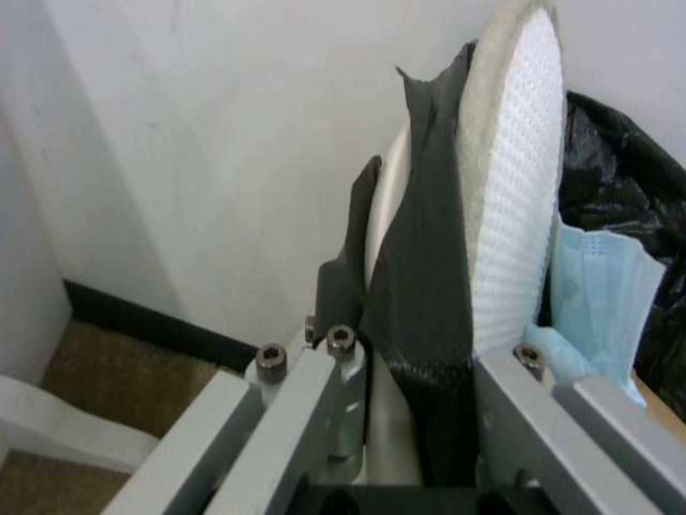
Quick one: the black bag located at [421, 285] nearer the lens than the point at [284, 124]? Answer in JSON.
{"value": true}
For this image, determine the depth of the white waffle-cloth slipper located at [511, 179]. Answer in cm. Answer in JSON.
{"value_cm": 11.3}
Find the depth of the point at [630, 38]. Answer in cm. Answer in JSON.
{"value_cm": 16.2}
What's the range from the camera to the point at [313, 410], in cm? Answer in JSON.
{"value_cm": 7.4}
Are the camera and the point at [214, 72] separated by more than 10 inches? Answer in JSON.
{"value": false}
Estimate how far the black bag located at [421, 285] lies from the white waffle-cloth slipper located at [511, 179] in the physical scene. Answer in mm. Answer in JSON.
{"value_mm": 46}
